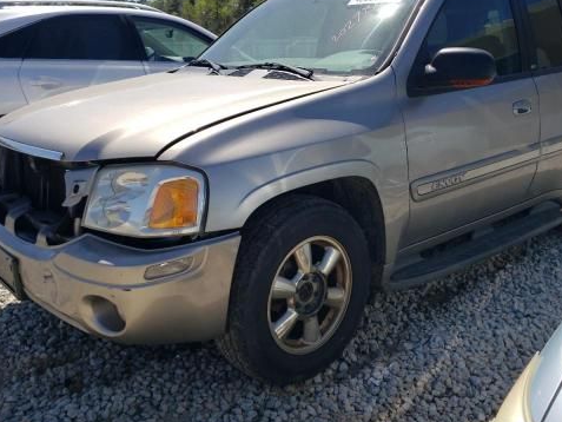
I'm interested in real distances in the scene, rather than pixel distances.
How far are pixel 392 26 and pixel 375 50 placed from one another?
175 mm

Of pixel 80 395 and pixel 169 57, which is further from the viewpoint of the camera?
pixel 169 57

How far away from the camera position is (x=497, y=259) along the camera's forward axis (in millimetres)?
3886

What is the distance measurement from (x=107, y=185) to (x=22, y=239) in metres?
0.50

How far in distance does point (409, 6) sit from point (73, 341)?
2367 mm

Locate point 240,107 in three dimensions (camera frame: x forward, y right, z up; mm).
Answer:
(2303, -160, 413)

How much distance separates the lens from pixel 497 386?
2.56 metres

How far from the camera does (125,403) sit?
2.45 metres

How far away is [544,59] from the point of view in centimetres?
352

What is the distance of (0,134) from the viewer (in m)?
2.64

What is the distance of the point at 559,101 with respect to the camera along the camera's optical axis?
3538 millimetres

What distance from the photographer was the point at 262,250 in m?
2.19

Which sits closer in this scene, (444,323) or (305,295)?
(305,295)

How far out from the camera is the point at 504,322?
3.08 metres

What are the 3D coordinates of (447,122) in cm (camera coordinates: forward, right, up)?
(280, 82, 44)

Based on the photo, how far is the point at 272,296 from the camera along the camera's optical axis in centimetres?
232

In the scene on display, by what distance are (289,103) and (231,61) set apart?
1.09 meters

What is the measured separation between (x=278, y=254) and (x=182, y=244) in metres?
0.38

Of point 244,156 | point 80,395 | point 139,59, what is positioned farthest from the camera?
point 139,59

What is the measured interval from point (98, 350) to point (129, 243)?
98 cm

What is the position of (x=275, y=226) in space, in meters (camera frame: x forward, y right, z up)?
(2.22, -0.02, -0.06)

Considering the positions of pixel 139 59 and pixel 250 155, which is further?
pixel 139 59

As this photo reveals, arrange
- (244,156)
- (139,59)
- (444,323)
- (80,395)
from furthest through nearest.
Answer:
1. (139,59)
2. (444,323)
3. (80,395)
4. (244,156)
